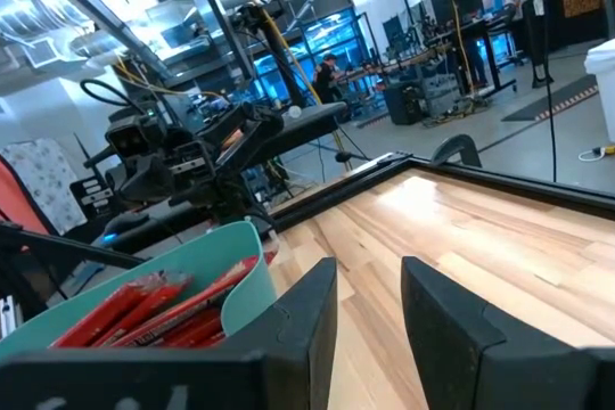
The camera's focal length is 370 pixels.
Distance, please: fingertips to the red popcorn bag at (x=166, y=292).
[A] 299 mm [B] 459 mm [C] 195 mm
[A]

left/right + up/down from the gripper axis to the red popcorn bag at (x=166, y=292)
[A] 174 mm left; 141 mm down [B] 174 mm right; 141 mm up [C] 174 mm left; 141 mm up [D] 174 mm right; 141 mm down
[A]

